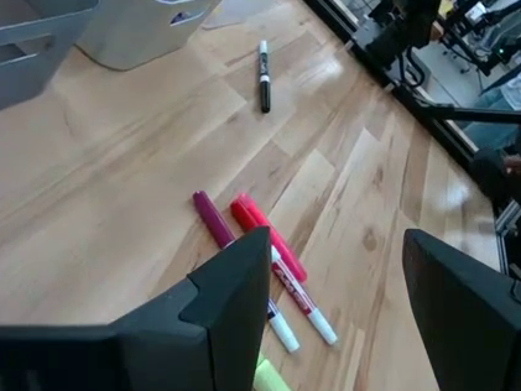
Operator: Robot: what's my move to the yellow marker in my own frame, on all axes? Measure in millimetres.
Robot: 36 millimeters to the left, 157 millimeters down, 103 millimeters forward
